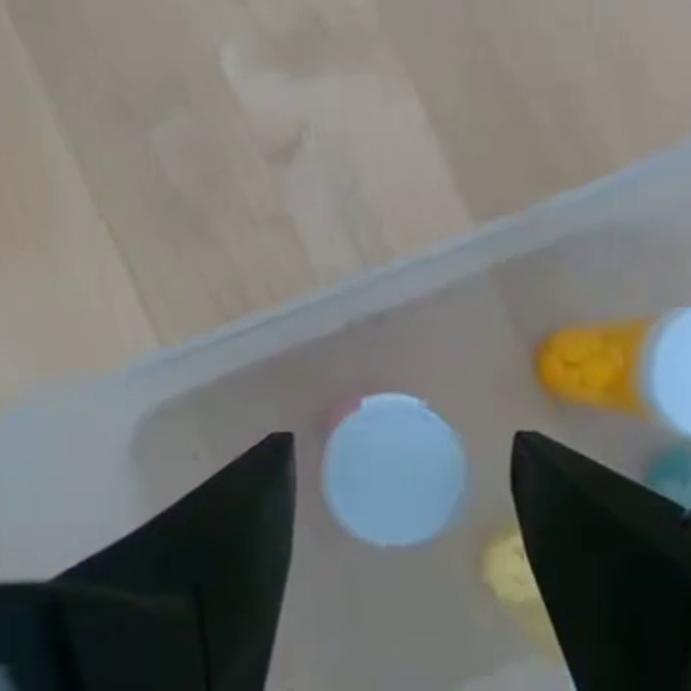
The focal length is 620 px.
What would you say the width of the white cap at pixel x=392, y=457 is? about 26 mm
